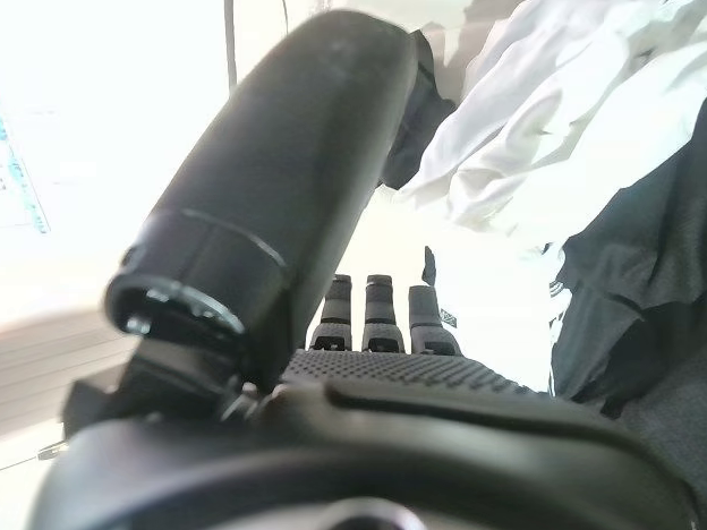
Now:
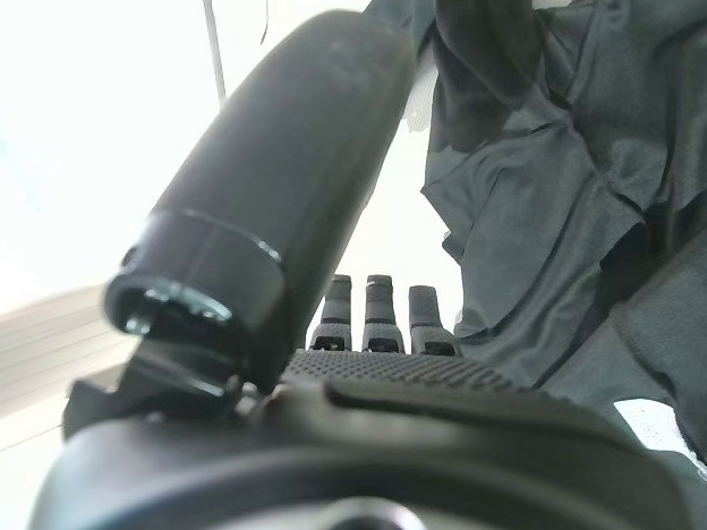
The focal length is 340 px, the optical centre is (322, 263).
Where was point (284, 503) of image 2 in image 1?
on the gripper
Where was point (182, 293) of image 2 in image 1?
on the gripper
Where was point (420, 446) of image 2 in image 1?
on the gripper
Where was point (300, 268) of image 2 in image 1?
on the gripper
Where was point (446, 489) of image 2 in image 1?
on the gripper
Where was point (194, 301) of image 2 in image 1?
on the gripper
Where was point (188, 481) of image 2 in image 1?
on the gripper
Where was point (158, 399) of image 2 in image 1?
on the gripper
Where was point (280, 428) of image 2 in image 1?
on the gripper
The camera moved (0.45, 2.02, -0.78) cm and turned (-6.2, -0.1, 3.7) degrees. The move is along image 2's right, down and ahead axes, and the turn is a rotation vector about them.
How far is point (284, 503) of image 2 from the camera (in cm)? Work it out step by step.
Match in image 1: it moves with the camera, so can't triangulate
Depth by eye: about 4.1 cm
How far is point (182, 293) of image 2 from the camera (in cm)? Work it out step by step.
Match in image 1: it moves with the camera, so can't triangulate
Depth by eye: about 4.4 cm
